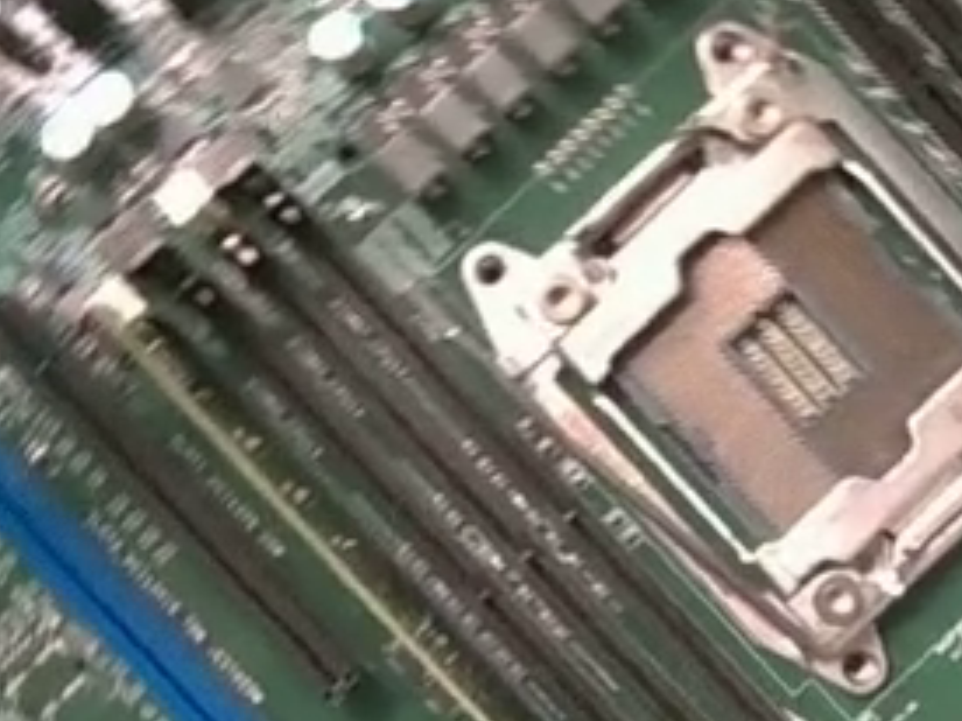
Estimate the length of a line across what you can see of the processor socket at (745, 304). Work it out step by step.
True size ≈ 8.4 cm
Endpoints: (626, 175), (961, 537)
Apparent size = sqrt((961 - 626)^2 + (537 - 175)^2) = 493 px
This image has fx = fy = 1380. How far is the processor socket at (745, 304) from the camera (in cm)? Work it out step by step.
Distance from the camera = focal length * true size / apparent size = 1380 * 8.4 / 493 = 23.5 cm
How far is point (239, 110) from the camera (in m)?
0.241
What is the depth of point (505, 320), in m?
0.240
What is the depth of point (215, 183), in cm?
22.4
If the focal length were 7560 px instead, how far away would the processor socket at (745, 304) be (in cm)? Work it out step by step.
Distance from the camera = focal length * true size / apparent size = 7560 * 8.4 / 493 = 128.8 cm
